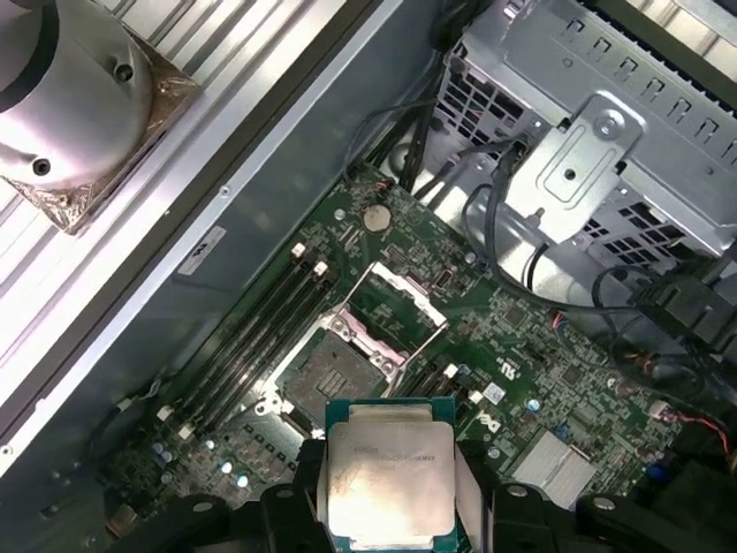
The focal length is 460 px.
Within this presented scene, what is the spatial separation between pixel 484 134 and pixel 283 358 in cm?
21.5

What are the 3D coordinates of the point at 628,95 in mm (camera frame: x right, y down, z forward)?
(150, -107, 258)

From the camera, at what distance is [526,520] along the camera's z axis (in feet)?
0.327

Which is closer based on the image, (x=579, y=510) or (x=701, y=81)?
(x=579, y=510)

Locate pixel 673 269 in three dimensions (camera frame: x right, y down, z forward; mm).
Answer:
(193, -8, 283)

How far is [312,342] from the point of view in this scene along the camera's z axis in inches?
13.03

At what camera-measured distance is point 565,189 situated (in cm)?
25.5

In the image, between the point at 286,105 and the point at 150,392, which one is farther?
the point at 150,392

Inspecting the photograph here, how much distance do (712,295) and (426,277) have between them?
6.75 inches

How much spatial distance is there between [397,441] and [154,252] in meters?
0.123

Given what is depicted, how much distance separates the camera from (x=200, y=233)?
190 mm

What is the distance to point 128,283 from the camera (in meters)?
0.187

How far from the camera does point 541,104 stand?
26.1 cm

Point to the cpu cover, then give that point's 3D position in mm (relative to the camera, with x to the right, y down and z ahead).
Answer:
[397, 302], at (23, 15, 334)

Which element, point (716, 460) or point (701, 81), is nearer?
point (701, 81)

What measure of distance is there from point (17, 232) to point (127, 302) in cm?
26.3

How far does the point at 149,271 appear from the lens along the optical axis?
0.188 metres

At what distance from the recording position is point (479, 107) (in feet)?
0.979
